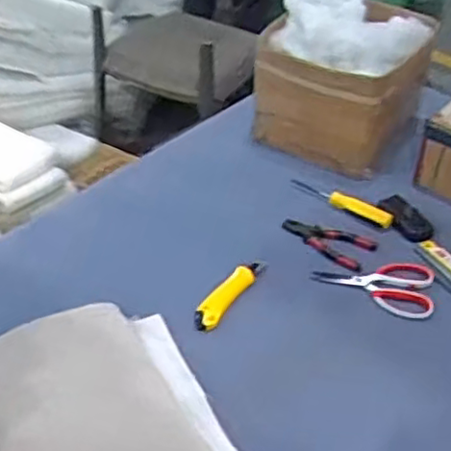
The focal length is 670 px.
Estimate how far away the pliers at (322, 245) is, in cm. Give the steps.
Edges: (282, 227), (359, 263)
Real size across the line of sight ≈ 13.9 cm
Size in the image = √((359 - 282)² + (263 - 227)²) = 85 px
Depth = focal length × real size / size in the image = 670 × 13.9 / 85 = 109.6 cm
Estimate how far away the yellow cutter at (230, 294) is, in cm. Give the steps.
Edges: (254, 262), (197, 329)
Real size across the line of sight ≈ 12.9 cm
Size in the image = √((254 - 197)² + (329 - 262)²) = 88 px
Depth = focal length × real size / size in the image = 670 × 12.9 / 88 = 98.2 cm
